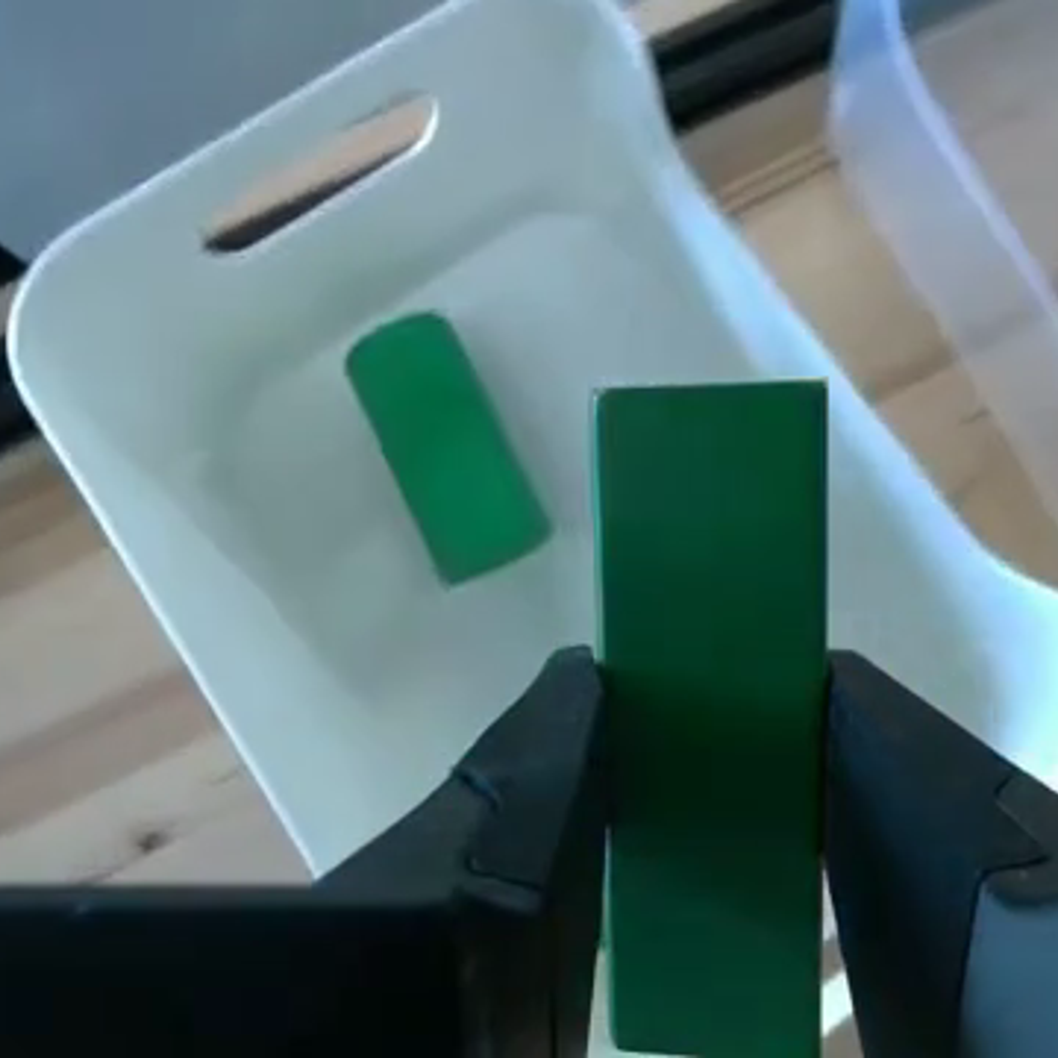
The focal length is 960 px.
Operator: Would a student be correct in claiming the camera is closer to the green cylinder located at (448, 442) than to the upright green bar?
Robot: No.
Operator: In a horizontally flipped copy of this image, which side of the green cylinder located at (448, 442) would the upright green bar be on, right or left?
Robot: Left.
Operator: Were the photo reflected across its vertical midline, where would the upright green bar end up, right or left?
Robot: Left.
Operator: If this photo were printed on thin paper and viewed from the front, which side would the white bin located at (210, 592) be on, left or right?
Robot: Left.
